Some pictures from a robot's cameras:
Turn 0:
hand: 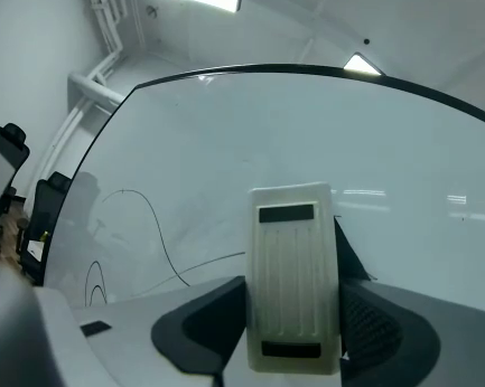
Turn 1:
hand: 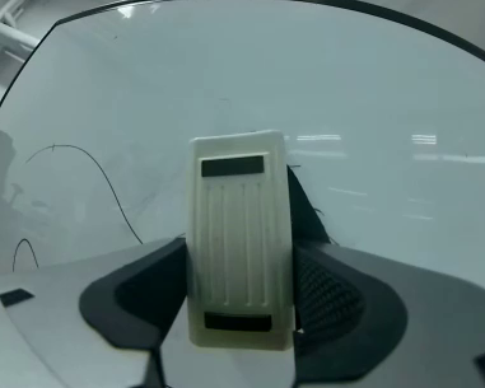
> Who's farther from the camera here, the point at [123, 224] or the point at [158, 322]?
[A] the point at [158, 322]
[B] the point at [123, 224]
[B]
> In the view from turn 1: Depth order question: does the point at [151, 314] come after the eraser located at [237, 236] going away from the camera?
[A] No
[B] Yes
[A]
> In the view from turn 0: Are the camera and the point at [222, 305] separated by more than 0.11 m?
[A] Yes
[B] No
[B]
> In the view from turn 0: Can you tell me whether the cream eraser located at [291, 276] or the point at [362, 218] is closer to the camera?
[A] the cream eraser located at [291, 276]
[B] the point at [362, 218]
[A]
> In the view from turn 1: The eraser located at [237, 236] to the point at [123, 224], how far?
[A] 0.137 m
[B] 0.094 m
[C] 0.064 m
[B]
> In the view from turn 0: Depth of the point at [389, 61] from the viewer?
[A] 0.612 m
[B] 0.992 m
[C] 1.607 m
[B]
